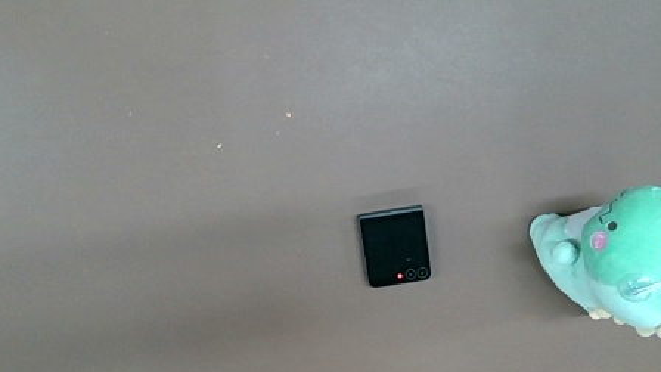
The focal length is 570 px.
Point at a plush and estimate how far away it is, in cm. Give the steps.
Position in the image: (632, 259)
Opposite edges: (609, 202), (649, 335)
Span in pixels = √((649 − 609)² + (335 − 202)²) = 139 px
Physical span ≈ 12.6 cm
Depth = focal length × physical span ÷ span in pixels = 570 × 12.6 ÷ 139 = 51.7 cm
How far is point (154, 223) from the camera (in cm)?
62.6
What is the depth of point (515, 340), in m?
0.666
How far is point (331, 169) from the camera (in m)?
0.619
